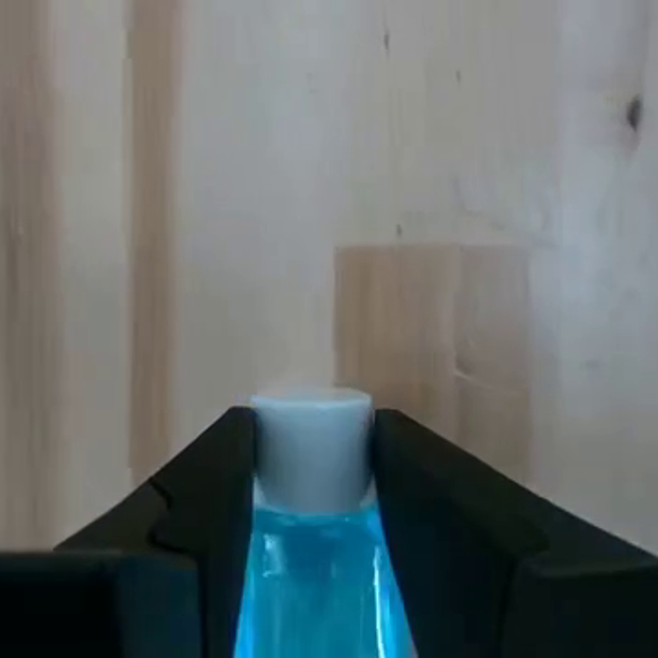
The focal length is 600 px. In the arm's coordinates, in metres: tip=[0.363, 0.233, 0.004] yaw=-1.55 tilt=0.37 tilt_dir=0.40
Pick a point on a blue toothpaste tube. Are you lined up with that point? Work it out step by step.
Blue toothpaste tube: pixel (311, 538)
Going straight down, the gripper lands at: (315, 431)
Offset right in the image ≈ 0.000 m
Offset up in the image ≈ -0.019 m
Image right, in the arm's axes = (cos(yaw), sin(yaw)) = (cos(-1.55), sin(-1.55)) = (0.021, -1.000)
Image up, in the arm's axes = (-sin(yaw), cos(yaw)) = (1.000, 0.021)
Move = offset right · image right + offset up · image up = 0.000 · (0.021, -1.000) + (-0.019) · (1.000, 0.021) = (-0.019, 0.000) m
Goal = tip + move = (0.363, 0.233) + (-0.019, 0.000) = (0.344, 0.233) m
Distance to move = √((-0.019)² + 0.000²) = 0.019 m
Lined up (within 0.02 m)? 0.019 < 0.02, so yes
